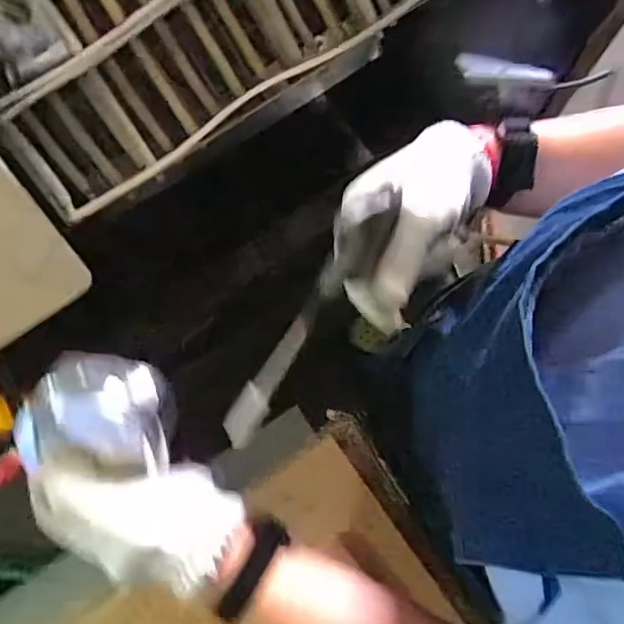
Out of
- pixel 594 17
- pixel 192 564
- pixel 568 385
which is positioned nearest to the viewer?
pixel 568 385

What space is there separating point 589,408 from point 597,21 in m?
0.55

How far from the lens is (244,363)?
700 millimetres

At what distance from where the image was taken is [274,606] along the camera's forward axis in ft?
1.13

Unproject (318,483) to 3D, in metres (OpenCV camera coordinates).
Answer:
(0.006, 0.159, 0.521)

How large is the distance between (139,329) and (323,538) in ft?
1.09

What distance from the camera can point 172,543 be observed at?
331 mm

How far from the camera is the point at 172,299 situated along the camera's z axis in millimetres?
685

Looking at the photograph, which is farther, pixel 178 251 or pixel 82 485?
pixel 178 251

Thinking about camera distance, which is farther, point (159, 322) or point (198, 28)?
point (159, 322)

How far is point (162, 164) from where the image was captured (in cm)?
48.8

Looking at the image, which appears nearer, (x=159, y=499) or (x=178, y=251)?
(x=159, y=499)

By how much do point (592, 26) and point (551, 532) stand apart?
599 millimetres

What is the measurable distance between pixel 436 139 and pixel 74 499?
12.60 inches

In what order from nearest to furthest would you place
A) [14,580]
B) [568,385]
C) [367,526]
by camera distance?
1. [568,385]
2. [367,526]
3. [14,580]

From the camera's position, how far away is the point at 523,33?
639mm

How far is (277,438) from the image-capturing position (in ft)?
1.76

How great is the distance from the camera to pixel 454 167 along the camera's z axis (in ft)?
1.20

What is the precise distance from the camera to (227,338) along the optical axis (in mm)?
702

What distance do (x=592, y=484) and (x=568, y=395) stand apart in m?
0.04

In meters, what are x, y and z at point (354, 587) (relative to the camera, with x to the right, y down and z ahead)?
(0.027, 0.176, 0.359)

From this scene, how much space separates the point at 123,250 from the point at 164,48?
0.25m

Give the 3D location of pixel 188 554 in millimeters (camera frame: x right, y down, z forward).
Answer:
(-73, 142, 330)
